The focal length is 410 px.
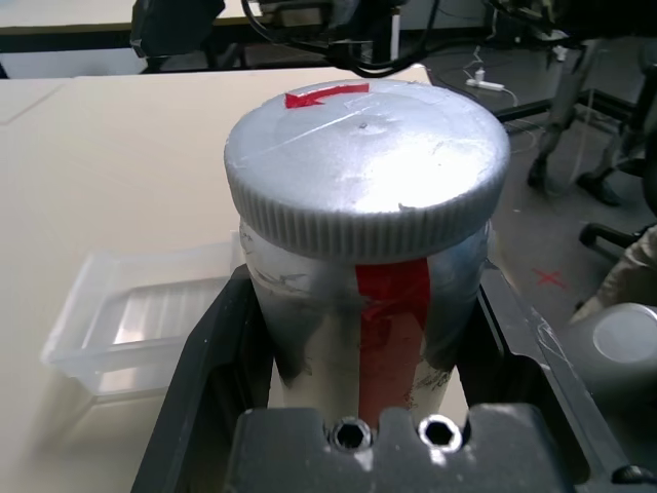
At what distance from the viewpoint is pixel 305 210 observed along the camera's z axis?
0.206 feet

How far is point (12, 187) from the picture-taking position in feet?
1.288

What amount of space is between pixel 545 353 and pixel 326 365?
0.140 feet

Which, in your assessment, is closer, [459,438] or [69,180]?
[459,438]

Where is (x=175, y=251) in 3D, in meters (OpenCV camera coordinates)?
(-0.125, 0.002, 0.328)

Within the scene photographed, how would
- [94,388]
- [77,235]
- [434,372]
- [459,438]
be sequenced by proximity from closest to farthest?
[459,438] < [434,372] < [94,388] < [77,235]

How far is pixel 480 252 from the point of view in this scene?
0.079m

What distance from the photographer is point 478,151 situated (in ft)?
0.236

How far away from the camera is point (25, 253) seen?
1.047 ft

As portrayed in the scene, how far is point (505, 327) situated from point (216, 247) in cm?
28.2

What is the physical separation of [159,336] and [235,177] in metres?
0.223

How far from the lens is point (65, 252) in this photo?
322 mm

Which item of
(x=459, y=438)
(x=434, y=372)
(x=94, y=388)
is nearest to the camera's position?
(x=459, y=438)

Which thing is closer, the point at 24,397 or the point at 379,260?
the point at 379,260

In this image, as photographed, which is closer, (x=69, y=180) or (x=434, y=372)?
(x=434, y=372)

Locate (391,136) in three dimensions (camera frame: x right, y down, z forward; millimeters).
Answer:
(12, -22, 77)

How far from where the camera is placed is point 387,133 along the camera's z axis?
0.255 feet

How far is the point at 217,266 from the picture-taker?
0.314m

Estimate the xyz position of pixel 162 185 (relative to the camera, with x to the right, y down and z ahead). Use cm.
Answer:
(-16.6, -6.4, 40.2)

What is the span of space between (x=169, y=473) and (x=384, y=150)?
0.211 feet

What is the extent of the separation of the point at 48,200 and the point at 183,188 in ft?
0.401

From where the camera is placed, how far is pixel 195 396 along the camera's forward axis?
0.239 ft

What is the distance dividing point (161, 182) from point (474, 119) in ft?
1.264
